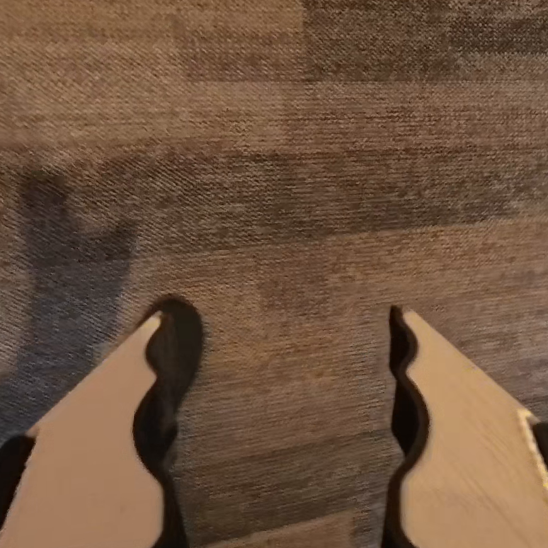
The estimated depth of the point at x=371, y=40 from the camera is 36.9 in.
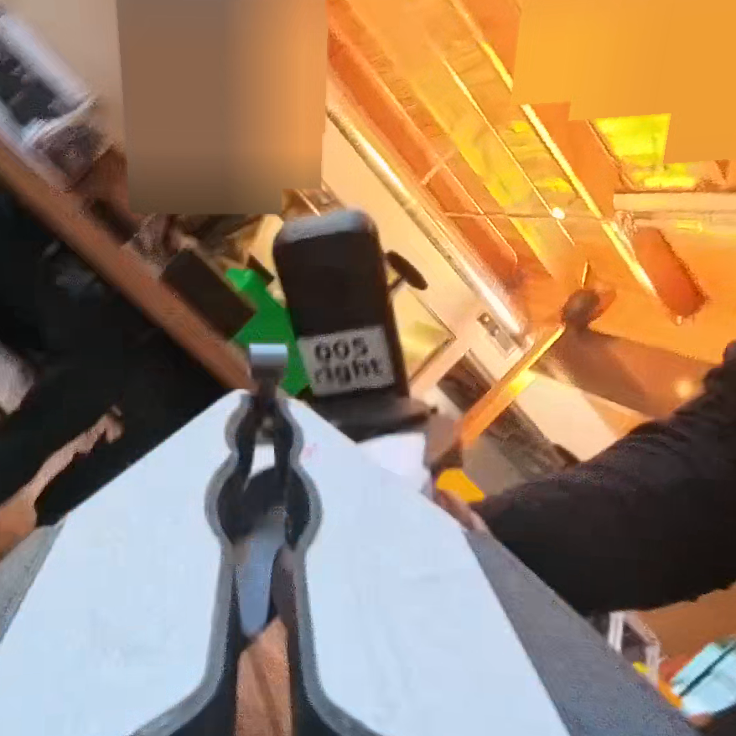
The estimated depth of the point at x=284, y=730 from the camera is 68.8 in.
